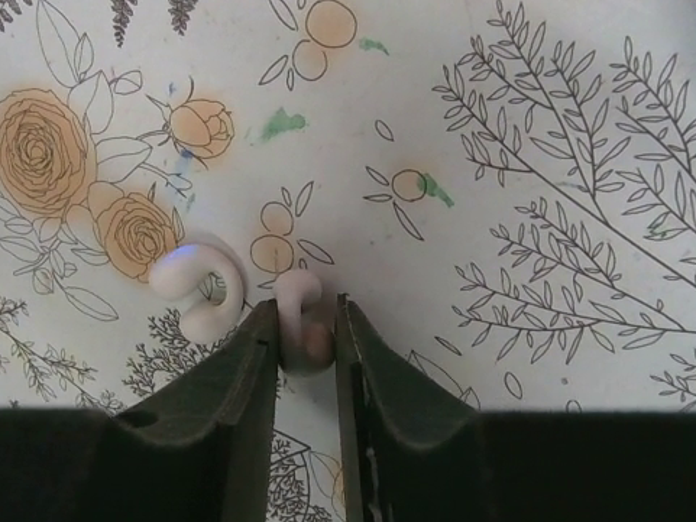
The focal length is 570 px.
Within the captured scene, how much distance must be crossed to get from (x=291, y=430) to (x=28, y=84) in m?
0.129

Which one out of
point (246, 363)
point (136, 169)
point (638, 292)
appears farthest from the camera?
point (136, 169)

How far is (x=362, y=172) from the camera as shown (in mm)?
142

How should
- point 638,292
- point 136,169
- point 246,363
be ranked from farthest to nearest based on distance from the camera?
point 136,169, point 638,292, point 246,363

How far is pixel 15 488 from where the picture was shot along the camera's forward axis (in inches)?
1.20

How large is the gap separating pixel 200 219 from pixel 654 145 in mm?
113

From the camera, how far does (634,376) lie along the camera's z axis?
0.456 ft

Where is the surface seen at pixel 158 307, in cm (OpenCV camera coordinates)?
(-5.7, 1.4, 16.9)

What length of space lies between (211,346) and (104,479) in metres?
0.133

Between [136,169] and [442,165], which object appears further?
[136,169]

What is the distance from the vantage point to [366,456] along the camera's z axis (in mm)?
78

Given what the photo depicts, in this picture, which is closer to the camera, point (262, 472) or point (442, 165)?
point (262, 472)

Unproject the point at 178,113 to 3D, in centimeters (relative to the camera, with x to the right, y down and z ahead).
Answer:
(-4.6, -4.0, 15.0)

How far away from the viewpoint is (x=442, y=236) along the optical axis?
0.464ft

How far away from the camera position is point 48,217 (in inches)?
6.73

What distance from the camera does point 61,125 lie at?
0.161 m

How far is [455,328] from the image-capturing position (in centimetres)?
14.7

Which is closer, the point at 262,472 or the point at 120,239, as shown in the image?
the point at 262,472

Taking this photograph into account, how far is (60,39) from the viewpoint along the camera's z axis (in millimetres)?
153

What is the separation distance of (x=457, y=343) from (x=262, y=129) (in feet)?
0.245

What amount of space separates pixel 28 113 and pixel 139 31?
0.047 metres

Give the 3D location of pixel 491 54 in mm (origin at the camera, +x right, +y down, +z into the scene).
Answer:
(32, -46, 127)

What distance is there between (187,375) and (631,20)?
11.2 centimetres
